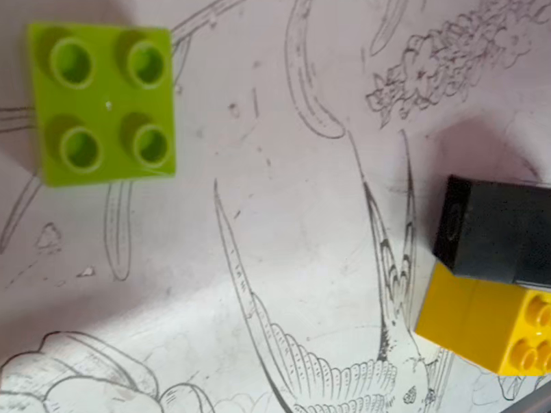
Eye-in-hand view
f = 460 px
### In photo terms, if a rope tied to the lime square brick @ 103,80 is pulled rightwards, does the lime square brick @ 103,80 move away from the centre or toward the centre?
toward the centre

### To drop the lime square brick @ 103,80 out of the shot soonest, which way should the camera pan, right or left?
right

